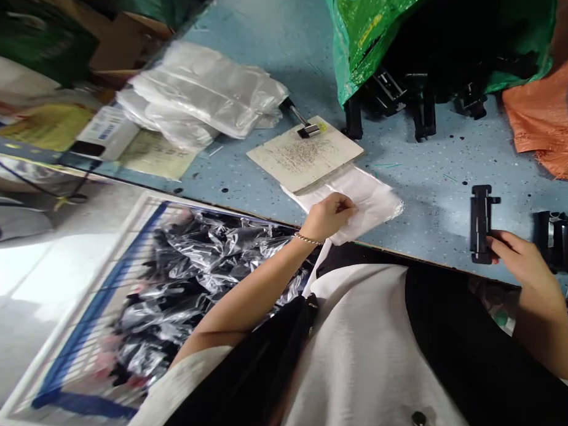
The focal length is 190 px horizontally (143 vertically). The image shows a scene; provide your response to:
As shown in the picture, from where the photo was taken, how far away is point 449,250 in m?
0.306

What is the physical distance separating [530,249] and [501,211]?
15.8cm

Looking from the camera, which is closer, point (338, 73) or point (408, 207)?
point (408, 207)

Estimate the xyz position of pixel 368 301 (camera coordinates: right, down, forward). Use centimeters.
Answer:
(12.9, 19.8, 30.3)

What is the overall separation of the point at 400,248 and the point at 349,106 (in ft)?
1.339

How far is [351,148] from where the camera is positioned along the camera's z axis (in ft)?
1.291

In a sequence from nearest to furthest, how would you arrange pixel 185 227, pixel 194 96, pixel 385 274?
1. pixel 385 274
2. pixel 194 96
3. pixel 185 227

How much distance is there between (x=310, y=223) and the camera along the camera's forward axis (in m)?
0.342

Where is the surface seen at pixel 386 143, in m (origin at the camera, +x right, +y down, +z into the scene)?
(0.214, -0.210, 0.392)

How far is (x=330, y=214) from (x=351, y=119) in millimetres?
274

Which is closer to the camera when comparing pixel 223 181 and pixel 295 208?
pixel 295 208

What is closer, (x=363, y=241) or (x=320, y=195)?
(x=363, y=241)

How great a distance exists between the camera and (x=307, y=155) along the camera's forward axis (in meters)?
0.430

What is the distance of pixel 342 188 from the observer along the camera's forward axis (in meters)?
0.400

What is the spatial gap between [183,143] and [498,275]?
739mm

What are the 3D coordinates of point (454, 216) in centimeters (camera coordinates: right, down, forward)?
(33.9, 1.3, 30.9)

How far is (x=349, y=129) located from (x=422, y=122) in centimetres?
16.3

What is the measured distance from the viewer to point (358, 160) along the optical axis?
16.03 inches

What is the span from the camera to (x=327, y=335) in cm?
23.6

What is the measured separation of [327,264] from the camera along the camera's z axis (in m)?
0.526

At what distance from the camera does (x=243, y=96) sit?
1.471 feet

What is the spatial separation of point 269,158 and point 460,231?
45.5 centimetres

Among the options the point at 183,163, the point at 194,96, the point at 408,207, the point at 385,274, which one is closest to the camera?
the point at 408,207
